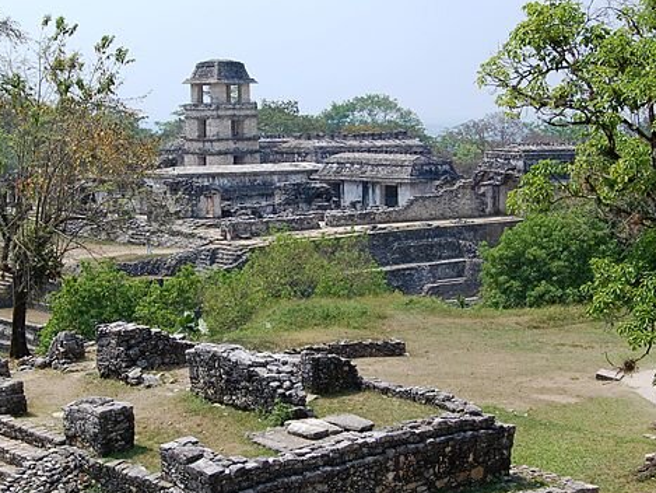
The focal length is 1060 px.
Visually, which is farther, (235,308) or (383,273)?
(383,273)

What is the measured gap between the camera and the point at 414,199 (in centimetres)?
4862

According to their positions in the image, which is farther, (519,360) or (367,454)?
(519,360)

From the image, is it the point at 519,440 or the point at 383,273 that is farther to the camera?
the point at 383,273

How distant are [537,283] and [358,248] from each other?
29.1ft

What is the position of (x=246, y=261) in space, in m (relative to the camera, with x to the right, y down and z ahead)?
(-3.01, 0.55, 39.28)

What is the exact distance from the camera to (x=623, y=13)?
15083 millimetres

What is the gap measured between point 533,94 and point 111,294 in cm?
1385

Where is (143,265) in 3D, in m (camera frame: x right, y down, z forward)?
(-6.82, 0.70, 38.92)

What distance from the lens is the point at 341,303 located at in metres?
29.8

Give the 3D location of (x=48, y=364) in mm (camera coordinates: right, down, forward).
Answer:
(-5013, 2119, 18812)

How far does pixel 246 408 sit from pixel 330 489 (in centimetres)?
259

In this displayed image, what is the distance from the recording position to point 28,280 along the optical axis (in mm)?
22993

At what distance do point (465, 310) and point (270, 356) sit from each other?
16.2m

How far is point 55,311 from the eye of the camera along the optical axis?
85.7ft

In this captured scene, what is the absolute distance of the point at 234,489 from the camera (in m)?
11.2

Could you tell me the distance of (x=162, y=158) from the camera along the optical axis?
60.9 m

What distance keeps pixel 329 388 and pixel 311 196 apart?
39.8 meters

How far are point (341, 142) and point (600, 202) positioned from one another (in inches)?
2366

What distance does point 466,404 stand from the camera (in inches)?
573

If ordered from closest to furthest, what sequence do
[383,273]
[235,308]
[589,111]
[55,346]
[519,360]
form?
1. [589,111]
2. [55,346]
3. [519,360]
4. [235,308]
5. [383,273]

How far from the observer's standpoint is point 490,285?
1320 inches

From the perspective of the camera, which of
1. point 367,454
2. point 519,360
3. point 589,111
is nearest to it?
point 367,454
